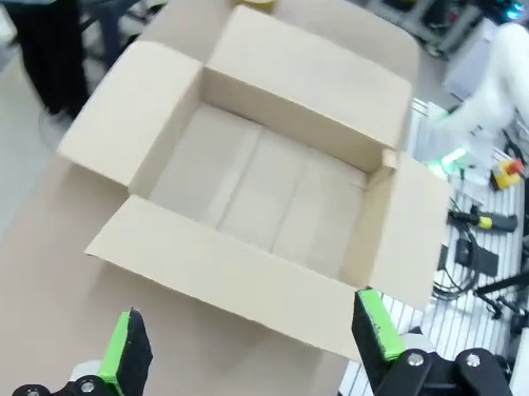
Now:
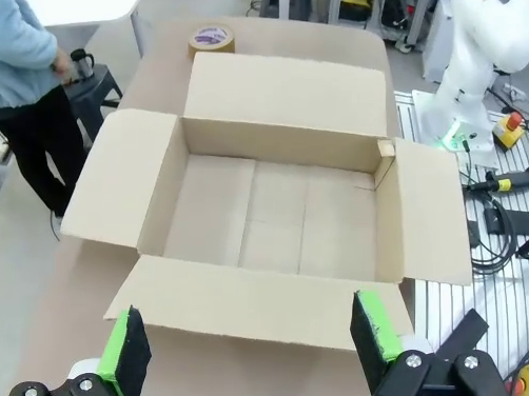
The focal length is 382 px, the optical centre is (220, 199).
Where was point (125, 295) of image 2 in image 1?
[109, 232]
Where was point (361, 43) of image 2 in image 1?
[399, 46]
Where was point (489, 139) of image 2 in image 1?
[486, 175]
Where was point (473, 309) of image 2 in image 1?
[419, 327]
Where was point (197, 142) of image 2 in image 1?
[212, 93]
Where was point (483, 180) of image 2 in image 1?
[467, 211]
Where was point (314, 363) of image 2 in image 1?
[263, 337]
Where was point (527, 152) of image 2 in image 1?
[516, 199]
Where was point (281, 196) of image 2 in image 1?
[277, 170]
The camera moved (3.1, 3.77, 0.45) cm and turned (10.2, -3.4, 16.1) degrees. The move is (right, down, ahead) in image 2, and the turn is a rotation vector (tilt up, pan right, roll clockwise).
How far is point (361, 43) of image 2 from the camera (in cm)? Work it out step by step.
Same point in image 1: (399, 46)
Lens distortion: too large to triangulate
Estimated depth ≈ 87.0 cm
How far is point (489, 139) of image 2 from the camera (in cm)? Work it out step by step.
Same point in image 1: (486, 175)
Lens distortion: too large to triangulate
Estimated depth ≈ 82.1 cm
